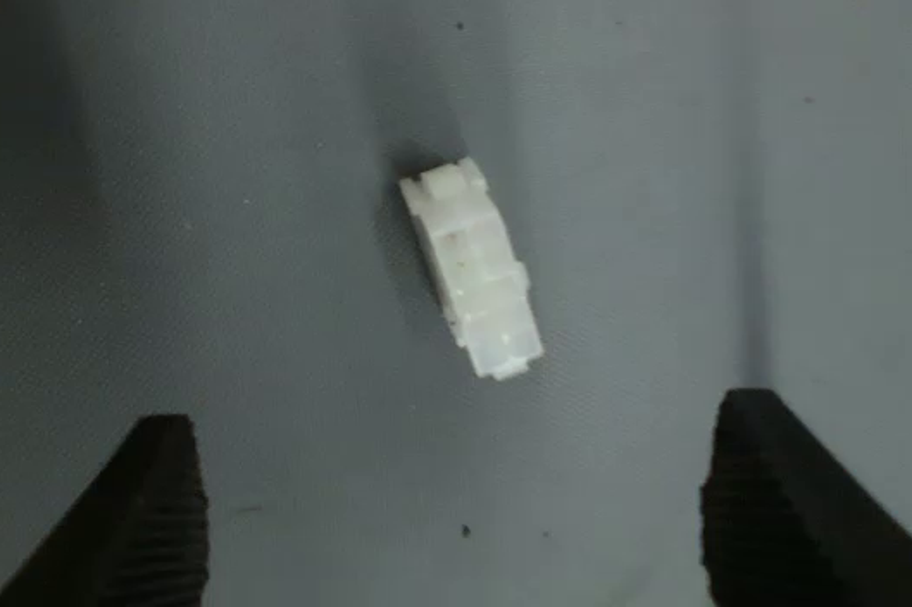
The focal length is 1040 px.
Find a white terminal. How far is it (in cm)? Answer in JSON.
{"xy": [471, 271], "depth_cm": 13.9}
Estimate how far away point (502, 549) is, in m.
0.175
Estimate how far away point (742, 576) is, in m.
0.143
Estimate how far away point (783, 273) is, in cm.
16.8
